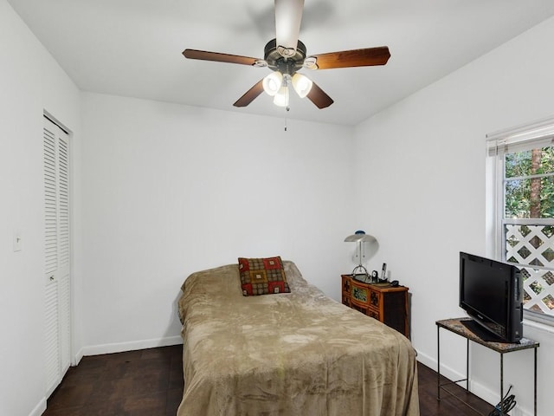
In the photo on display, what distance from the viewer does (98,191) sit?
324 cm

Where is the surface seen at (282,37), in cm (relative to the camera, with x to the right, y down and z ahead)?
(3, -93, 174)

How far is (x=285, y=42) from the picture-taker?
69.6 inches

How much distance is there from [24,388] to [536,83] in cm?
387

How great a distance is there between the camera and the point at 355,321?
2.36 m

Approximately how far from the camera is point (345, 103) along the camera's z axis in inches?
136

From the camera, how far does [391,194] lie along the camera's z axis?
3541 mm

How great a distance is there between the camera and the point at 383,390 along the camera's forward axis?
76.4 inches

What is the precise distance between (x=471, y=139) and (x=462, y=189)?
1.32ft

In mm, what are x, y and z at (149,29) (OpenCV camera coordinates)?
(-860, -1204, 2141)

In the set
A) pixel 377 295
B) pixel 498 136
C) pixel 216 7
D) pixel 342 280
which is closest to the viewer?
pixel 216 7

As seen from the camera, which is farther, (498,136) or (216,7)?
(498,136)

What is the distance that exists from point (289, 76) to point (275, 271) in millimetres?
2052

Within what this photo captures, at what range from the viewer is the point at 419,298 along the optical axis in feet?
10.3

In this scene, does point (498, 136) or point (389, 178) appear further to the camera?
point (389, 178)

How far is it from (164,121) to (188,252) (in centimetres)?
146

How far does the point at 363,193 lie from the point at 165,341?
2.90 metres

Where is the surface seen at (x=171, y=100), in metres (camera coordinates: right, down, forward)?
(-1.12, -1.15, 3.40)

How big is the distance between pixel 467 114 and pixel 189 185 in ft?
9.08

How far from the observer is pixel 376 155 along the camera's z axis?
382 centimetres

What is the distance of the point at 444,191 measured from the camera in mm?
2828

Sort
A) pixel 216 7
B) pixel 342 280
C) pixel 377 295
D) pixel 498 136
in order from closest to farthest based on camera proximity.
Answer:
1. pixel 216 7
2. pixel 498 136
3. pixel 377 295
4. pixel 342 280

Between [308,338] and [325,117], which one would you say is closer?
[308,338]
